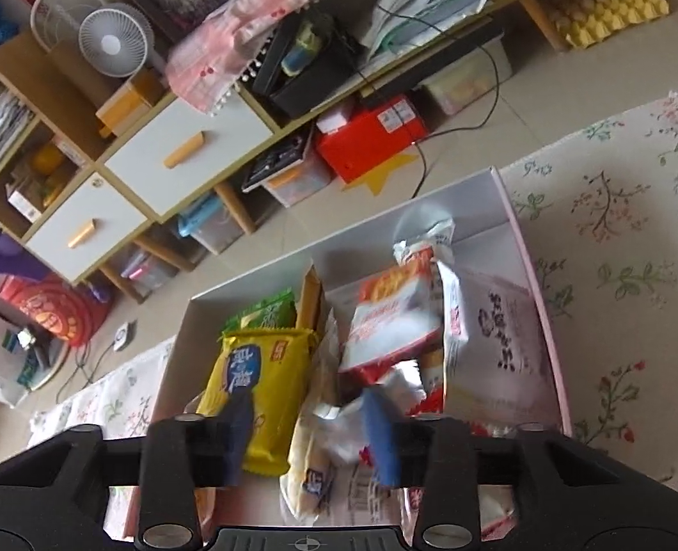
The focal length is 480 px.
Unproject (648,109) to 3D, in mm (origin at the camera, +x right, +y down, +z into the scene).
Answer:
(219, -116, 271)

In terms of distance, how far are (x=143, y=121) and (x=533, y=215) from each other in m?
0.883

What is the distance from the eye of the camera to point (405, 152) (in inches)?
39.38

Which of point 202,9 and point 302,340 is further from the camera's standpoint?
point 202,9

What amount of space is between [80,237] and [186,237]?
29.0 cm

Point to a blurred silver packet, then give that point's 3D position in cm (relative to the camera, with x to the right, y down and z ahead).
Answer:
(340, 426), at (0.1, 6.9, 21.1)

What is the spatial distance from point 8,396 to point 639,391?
1.986 metres

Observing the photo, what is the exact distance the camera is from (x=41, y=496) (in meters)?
0.057

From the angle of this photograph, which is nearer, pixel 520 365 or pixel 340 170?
pixel 520 365

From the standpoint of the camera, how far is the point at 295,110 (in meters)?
0.938

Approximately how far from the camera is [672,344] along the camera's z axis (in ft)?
0.590

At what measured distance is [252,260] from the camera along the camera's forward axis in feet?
3.640

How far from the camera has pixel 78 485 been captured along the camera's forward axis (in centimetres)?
6.3

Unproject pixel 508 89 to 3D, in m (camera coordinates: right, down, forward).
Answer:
(0.366, -0.393, 0.921)

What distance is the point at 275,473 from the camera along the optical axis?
0.678ft

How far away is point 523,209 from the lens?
0.286 metres

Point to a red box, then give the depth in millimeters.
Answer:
(372,135), 981 millimeters

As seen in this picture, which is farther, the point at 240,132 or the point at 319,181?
the point at 319,181

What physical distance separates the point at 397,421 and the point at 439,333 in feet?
0.405
